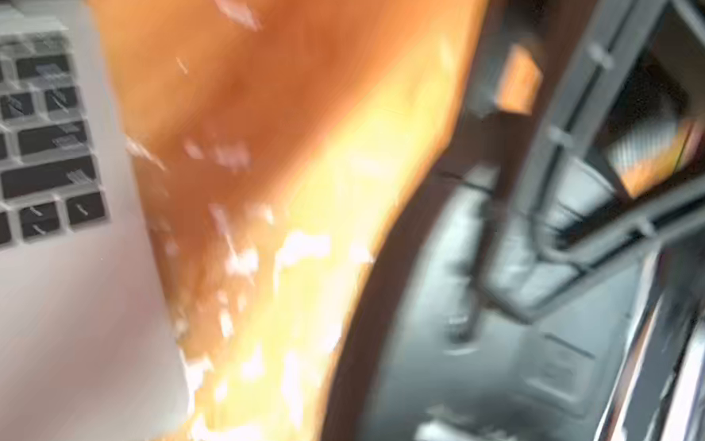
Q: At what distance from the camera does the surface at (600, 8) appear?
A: About 94 millimetres
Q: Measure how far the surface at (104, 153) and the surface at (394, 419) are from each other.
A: About 218 millimetres
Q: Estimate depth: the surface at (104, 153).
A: About 266 millimetres
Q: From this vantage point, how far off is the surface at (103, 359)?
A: About 238 millimetres
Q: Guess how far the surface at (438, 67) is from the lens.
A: About 361 millimetres
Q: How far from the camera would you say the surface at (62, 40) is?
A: About 277 millimetres
